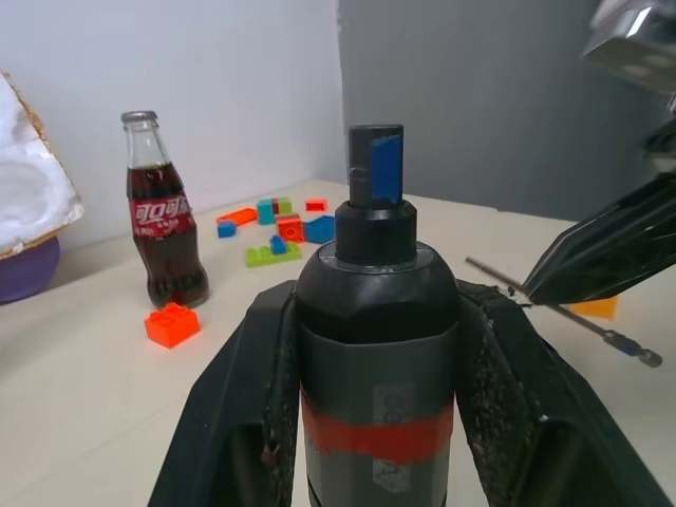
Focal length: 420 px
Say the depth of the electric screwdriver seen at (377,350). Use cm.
7.5 cm
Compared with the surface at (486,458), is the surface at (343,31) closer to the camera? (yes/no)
no
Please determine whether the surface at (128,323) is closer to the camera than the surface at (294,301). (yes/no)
no
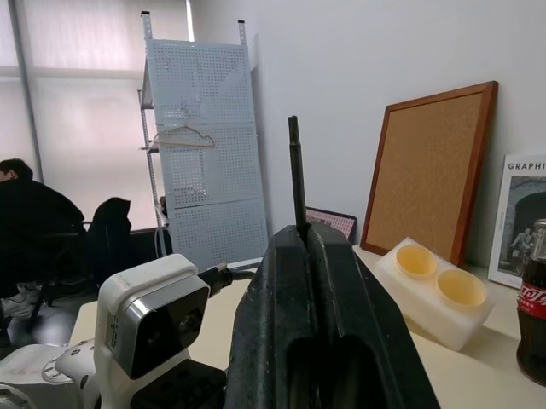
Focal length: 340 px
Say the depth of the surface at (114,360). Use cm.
15.3 cm
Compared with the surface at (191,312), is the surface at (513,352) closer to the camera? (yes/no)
no
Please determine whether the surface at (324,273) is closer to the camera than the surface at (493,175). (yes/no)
yes
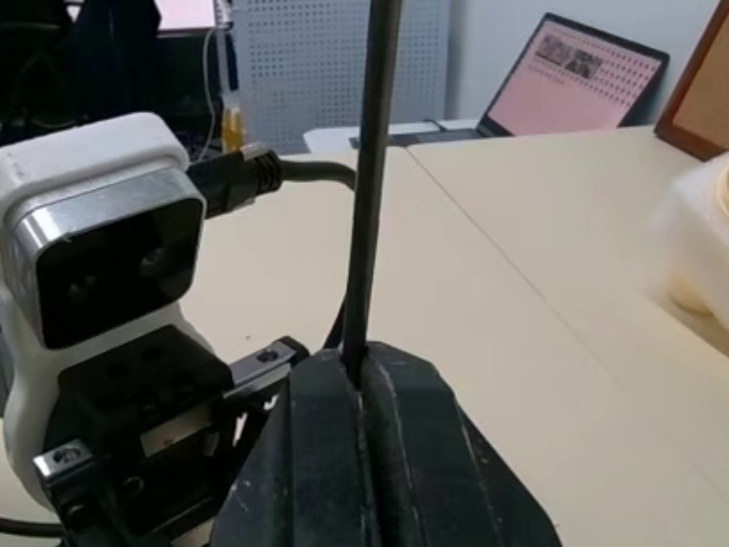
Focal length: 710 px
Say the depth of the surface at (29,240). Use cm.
13.4 cm
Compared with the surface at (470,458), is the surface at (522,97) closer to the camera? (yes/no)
no
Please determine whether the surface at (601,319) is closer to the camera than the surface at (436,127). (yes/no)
yes
